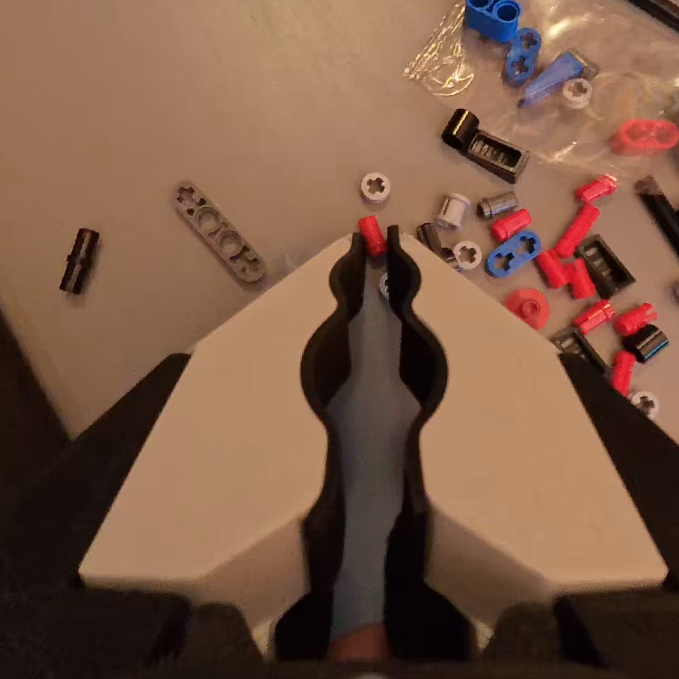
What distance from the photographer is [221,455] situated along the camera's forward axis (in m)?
0.08

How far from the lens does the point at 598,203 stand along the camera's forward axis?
155 millimetres

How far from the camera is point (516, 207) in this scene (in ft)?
0.51

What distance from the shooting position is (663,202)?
0.15 m

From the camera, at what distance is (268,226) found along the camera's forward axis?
0.509ft

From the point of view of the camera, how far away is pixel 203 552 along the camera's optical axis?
6.9 centimetres

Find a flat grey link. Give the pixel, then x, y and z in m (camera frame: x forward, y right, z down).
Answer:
[217,234], at (0.151, -0.030, -0.027)

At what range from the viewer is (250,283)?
0.504ft

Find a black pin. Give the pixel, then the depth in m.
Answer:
(78, 260), 0.149 m

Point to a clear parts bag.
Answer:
(622, 90)

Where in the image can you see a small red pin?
(370, 232)
